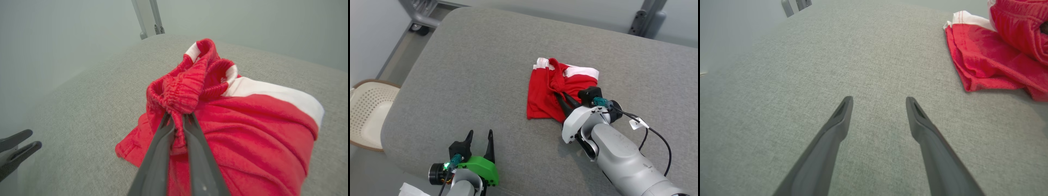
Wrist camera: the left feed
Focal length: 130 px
> Which one is deeper in the image, point [75, 43] or point [199, 145]?
A) point [75, 43] B) point [199, 145]
A) point [75, 43]
> How far back from the lens is point [23, 59]?
A) 0.82 metres B) 0.50 metres C) 1.33 metres
B) 0.50 metres
> Of the two, point [216, 117] and point [215, 33], which is closest to the camera?
A) point [216, 117] B) point [215, 33]
A) point [216, 117]
> For this image, is the camera closer to point [206, 47] or not, when compared with point [81, 24]?
A) Yes B) No
A) Yes
> What's the distance between point [81, 24] and point [215, 33]?
A) 1.14 metres B) 0.64 metres
B) 0.64 metres
